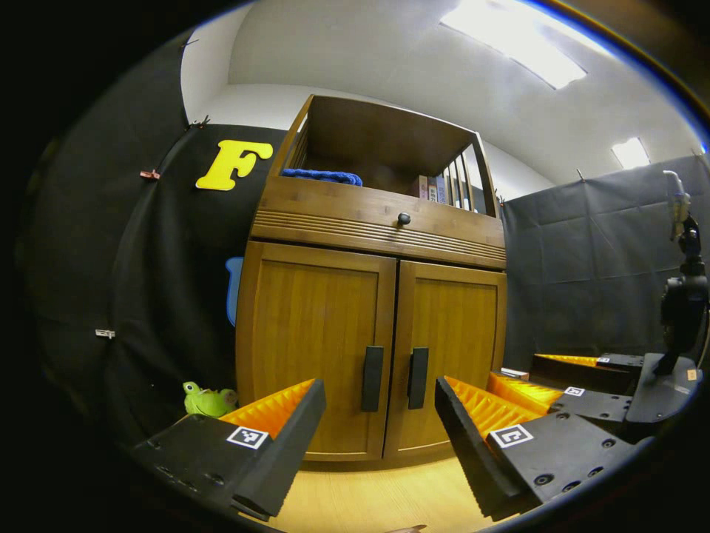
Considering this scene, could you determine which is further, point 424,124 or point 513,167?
point 513,167

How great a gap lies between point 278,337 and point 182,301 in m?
0.579

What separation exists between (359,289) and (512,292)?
1.112m

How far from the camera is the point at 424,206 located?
1.520 feet

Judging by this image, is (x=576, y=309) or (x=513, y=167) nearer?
(x=576, y=309)

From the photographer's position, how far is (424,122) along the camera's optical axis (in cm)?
63.2

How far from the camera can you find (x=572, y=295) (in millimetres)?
776

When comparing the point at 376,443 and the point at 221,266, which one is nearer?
the point at 376,443

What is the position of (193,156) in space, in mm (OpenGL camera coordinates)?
(-731, 548, -758)

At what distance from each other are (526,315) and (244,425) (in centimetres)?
133.9

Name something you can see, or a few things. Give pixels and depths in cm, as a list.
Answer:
- green frog toy (208, 401): 36.4 cm

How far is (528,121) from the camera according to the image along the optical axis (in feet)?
4.624

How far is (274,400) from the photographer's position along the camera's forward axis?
10.6 centimetres

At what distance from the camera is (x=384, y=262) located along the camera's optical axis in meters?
0.420

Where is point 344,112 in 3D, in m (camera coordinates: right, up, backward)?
(-0.050, 0.583, -0.633)

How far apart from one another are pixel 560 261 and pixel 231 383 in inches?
62.95

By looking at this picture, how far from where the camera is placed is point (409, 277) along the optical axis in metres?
0.424

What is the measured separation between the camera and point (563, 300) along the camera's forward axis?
81.9cm
